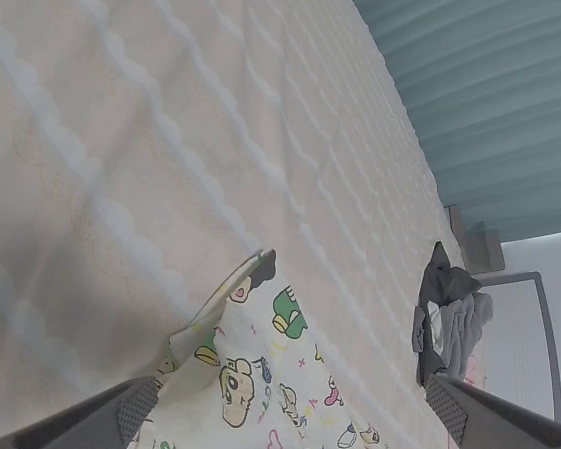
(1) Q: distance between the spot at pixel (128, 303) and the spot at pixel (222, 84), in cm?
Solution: roughly 21.1 centimeters
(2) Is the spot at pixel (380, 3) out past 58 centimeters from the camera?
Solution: yes
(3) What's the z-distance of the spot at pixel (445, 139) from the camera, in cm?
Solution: roughly 134.6 centimeters
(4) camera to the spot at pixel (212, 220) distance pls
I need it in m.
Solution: roughly 0.217 meters
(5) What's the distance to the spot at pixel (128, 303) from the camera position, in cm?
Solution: roughly 15.4 centimeters
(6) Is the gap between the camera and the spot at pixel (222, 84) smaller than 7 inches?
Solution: no
